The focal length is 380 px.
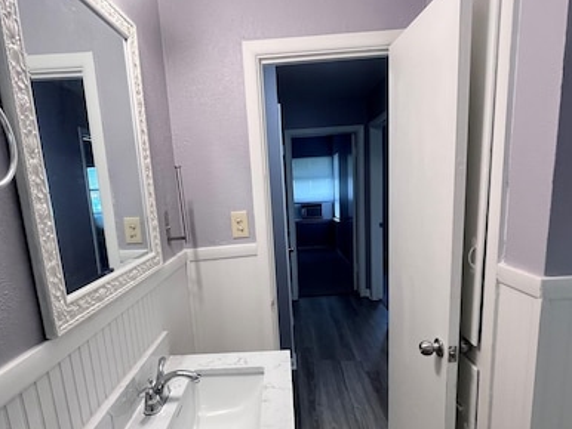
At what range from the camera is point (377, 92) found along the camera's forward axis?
3913 millimetres

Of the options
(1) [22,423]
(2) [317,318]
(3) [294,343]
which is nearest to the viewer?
(1) [22,423]

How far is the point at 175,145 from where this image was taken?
171 centimetres

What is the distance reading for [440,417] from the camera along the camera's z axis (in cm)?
119

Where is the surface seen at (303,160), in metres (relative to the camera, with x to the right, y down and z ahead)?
(0.35, -1.07, 8.22)

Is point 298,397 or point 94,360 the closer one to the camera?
point 94,360

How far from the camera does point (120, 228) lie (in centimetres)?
110

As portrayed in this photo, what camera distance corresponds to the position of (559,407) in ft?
2.95

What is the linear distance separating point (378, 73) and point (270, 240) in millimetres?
2484

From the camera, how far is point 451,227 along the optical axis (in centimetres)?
113

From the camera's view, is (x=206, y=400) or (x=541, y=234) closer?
(x=541, y=234)

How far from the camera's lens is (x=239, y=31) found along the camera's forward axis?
1.68 metres

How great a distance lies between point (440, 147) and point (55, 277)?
107cm

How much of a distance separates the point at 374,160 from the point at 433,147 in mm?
3104

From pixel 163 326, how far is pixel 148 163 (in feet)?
1.98

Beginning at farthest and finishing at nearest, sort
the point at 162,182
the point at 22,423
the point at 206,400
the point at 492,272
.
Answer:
the point at 162,182
the point at 206,400
the point at 492,272
the point at 22,423

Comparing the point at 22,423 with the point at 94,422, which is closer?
the point at 22,423

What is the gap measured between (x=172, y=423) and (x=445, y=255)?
3.17 feet

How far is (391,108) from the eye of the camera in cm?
163

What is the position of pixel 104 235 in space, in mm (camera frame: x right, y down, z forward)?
(-487, 64, 1004)

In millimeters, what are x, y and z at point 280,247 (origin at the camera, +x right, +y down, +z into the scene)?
(-40, 261, 2746)

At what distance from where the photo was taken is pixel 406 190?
1490 mm

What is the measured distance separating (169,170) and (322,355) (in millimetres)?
2072
